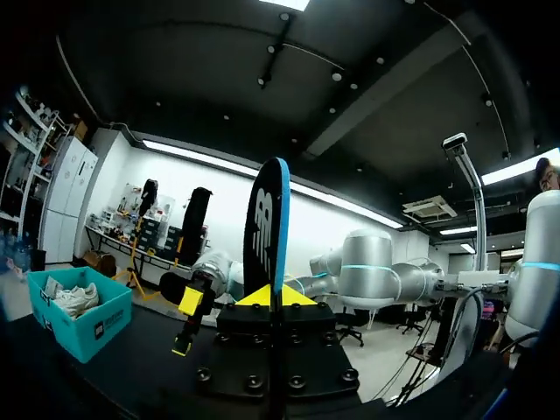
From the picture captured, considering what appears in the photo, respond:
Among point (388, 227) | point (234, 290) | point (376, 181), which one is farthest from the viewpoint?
point (388, 227)

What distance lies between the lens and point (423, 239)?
3.971m

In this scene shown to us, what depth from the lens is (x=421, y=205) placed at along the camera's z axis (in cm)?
270.2

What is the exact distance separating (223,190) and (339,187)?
7.268ft

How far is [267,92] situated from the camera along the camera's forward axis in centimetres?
216.7

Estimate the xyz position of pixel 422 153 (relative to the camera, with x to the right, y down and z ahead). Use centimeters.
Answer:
(243.6, -103.8, 229.7)

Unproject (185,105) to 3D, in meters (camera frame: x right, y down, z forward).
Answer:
(-1.647, -1.954, 2.577)

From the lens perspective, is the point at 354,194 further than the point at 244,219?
Yes

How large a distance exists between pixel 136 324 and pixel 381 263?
2.977 ft

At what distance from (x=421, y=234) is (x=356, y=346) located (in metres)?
3.611

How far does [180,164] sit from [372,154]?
352.3 centimetres

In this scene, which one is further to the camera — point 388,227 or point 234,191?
point 388,227

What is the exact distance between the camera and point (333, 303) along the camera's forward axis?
3236 millimetres

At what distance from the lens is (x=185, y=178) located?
303.3cm

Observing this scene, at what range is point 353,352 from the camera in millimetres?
1954

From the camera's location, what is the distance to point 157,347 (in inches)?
16.90

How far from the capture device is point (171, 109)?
2678 mm

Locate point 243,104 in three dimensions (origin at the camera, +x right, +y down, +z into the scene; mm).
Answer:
(-541, -1728, 2493)

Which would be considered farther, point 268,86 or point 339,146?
point 339,146

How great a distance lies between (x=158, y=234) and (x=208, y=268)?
8.772 feet

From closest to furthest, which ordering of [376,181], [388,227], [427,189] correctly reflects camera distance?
[427,189], [376,181], [388,227]

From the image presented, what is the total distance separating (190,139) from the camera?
110.23 inches

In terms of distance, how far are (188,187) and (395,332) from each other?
505.2 cm
